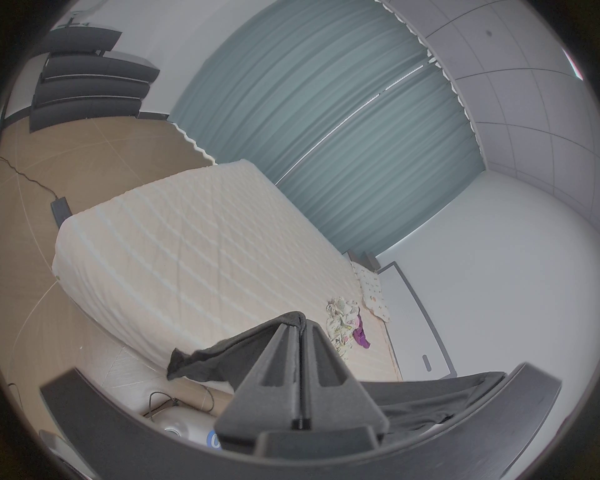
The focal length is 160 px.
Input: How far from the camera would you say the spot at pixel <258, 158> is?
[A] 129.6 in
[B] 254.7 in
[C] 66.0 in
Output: C
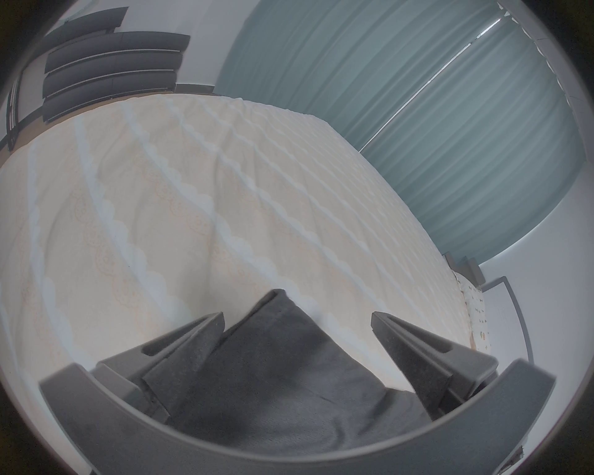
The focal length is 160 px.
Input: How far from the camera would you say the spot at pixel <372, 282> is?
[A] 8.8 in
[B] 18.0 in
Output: A
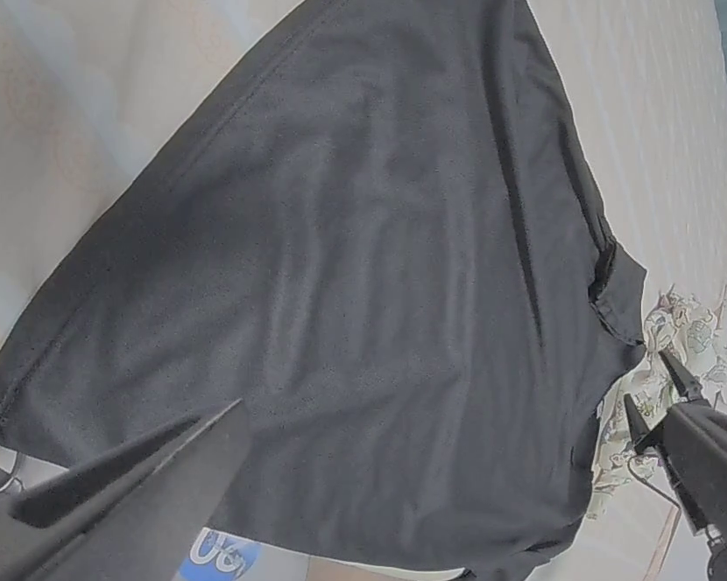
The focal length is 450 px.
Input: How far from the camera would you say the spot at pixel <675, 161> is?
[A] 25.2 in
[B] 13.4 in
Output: A
